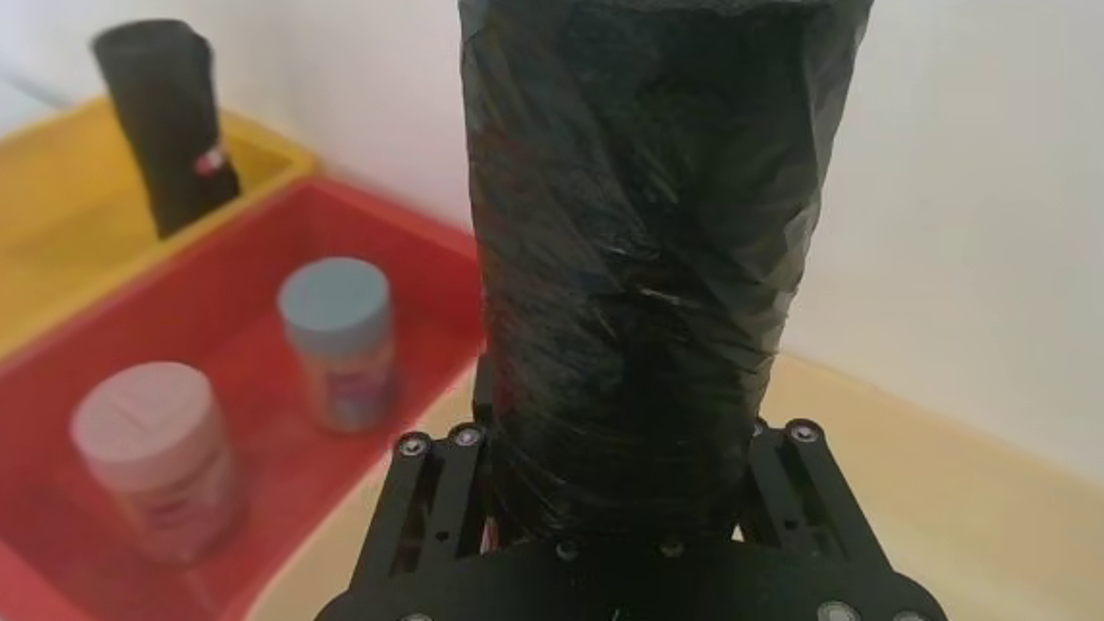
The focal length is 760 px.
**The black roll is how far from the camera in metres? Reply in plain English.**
The z-distance from the camera to the black roll is 0.384m.

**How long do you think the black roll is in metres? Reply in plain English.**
The estimated length of the black roll is 0.105m.

